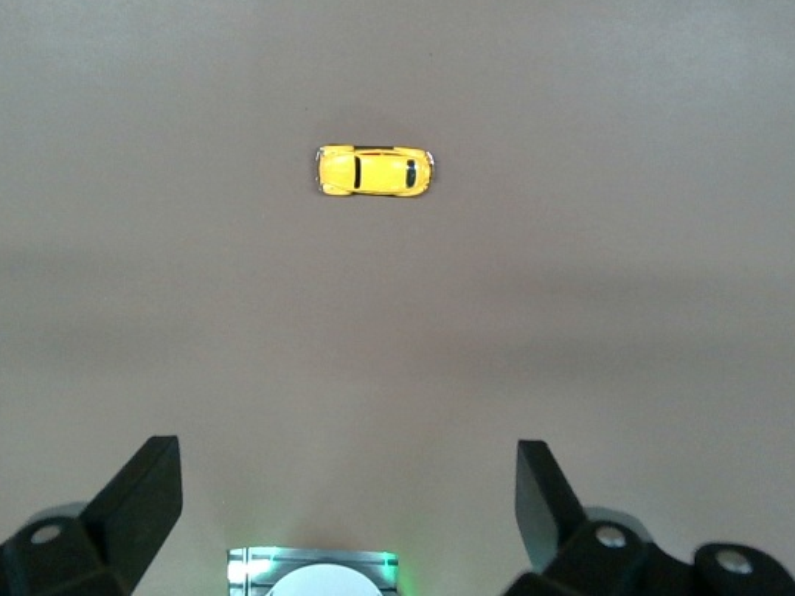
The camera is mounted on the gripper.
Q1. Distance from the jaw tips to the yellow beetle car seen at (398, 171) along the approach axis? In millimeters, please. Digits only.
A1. 385

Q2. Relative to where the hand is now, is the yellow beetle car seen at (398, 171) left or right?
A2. right

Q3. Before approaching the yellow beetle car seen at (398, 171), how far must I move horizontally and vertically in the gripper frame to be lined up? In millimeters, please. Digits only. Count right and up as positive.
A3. [21, 84]

